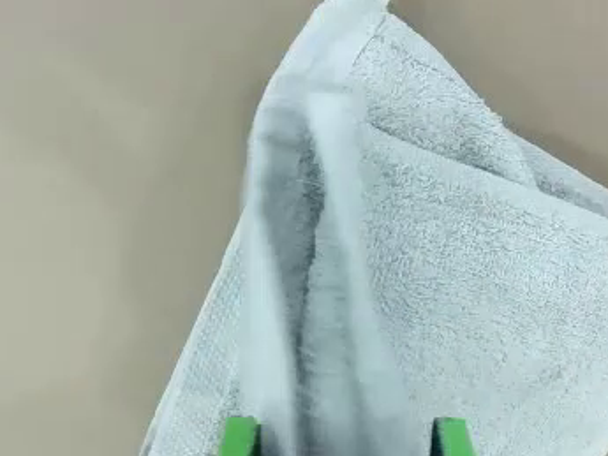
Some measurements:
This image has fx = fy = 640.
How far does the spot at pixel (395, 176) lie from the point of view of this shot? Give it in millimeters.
181 millimeters
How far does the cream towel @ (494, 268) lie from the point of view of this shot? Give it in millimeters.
187 millimeters
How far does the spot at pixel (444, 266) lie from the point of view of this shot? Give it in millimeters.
188 millimeters
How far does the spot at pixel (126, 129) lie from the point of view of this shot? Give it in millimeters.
199 millimeters
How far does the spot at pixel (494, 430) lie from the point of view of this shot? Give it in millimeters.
205 millimeters
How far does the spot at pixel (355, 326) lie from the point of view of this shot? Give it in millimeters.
178 millimeters
